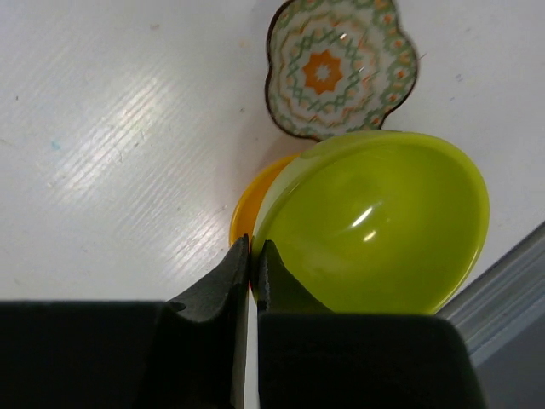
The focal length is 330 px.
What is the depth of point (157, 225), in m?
0.26
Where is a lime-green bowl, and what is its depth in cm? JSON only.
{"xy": [375, 217], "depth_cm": 18.0}
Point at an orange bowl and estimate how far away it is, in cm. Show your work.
Position in the image: (243, 221)
Endpoints: (229, 245), (278, 160)
Size in the image = sqrt((278 - 229)**2 + (245 - 160)**2) = 98 px
Physical size ~ 6.1 cm
Distance from the camera = focal length * physical size / size in the image = 330 * 6.1 / 98 = 20.5 cm
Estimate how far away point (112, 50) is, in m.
0.21
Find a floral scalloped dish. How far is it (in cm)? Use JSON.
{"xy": [343, 64], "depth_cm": 23.1}
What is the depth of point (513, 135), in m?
0.28
